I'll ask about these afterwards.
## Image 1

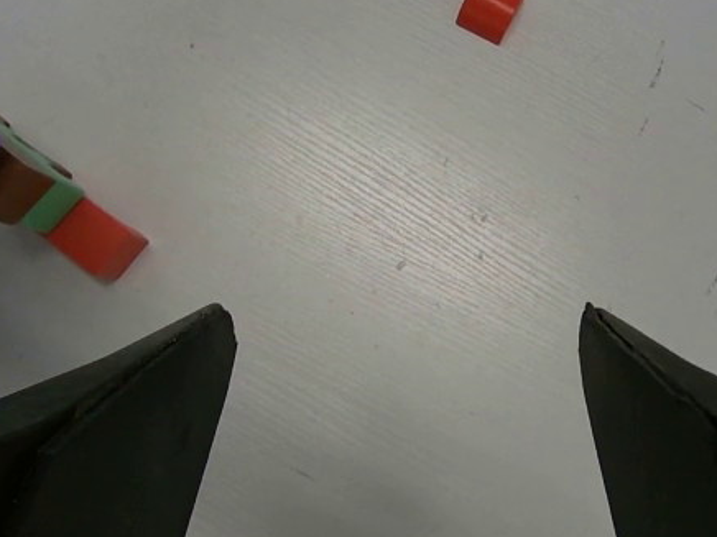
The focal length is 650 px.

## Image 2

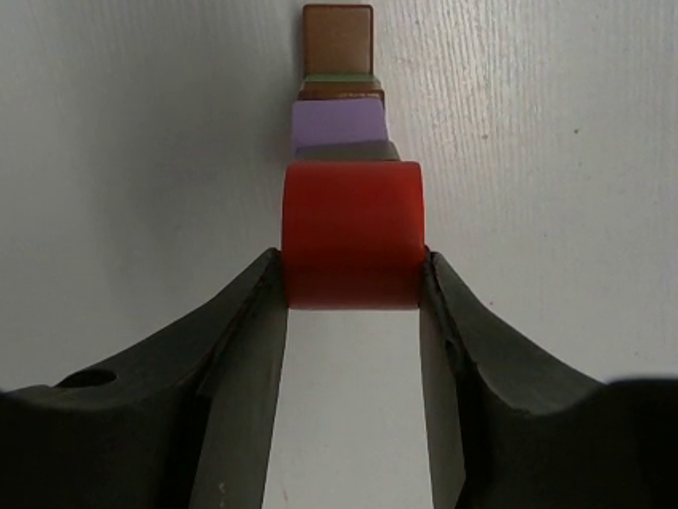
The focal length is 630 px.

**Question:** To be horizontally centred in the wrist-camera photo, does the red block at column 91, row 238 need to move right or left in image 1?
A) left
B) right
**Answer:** B) right

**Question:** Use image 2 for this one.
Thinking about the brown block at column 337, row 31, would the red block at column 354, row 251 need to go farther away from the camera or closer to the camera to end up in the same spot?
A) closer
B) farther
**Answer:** B) farther

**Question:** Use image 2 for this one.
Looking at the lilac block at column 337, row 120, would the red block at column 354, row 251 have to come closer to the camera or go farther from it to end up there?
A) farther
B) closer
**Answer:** A) farther

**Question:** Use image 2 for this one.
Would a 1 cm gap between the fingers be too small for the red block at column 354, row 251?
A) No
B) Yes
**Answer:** B) Yes

